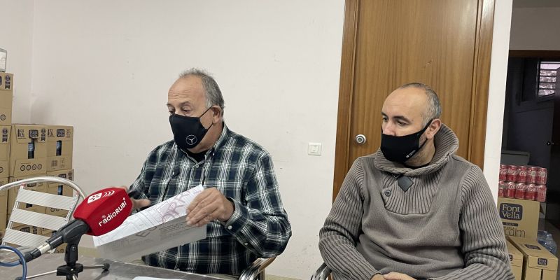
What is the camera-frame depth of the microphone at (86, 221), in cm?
86.2
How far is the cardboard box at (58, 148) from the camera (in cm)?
297.7
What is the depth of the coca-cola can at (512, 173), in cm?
343.6
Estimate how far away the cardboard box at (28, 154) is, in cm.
266.2
